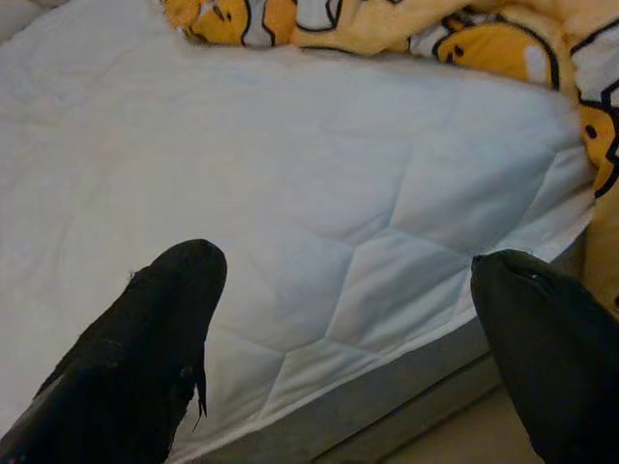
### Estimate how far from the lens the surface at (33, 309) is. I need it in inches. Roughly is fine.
17in.

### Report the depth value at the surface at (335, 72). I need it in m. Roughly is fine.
Roughly 0.45m.

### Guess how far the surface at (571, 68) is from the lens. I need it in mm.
321mm from the camera.

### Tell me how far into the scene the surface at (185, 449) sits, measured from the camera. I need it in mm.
375mm.

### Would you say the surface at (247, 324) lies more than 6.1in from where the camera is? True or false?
True.

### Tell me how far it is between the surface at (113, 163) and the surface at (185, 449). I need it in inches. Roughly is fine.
14in

